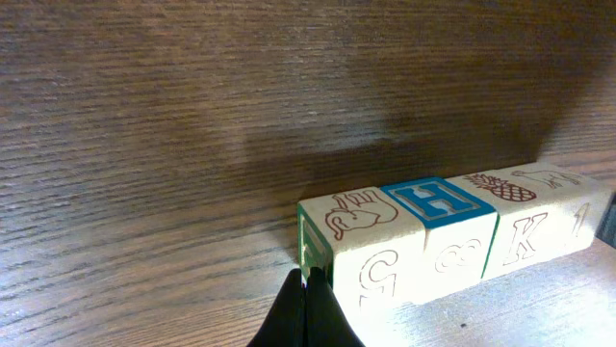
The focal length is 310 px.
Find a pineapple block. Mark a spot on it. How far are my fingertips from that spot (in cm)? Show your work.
Where the fingertips would meet: at (305, 284), depth ≈ 9.5 cm
Pineapple block: at (549, 201), depth ≈ 11.0 cm
Ahead = object depth - fingertip depth = 11.0 - 9.5 = 1.5 cm
Right of the fingertips ≈ 8.6 cm
Down from the fingertips ≈ -2.4 cm
Straight-line distance = √(ahead² + right² + down²) = √(1.5² + 8.6² + (-2.4)²) = 9.1 cm
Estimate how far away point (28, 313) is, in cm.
9.0
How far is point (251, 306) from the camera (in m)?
0.119
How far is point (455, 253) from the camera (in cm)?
10.1
